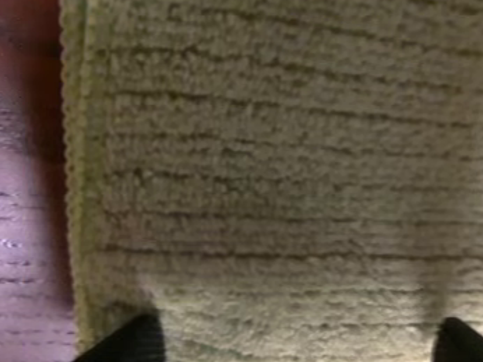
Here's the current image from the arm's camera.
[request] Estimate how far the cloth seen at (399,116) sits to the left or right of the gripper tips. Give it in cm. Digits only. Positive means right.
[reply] 2.3
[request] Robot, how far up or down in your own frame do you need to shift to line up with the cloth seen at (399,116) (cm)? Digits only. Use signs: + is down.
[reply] -4.2
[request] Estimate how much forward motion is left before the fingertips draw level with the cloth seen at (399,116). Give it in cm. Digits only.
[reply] 1.9
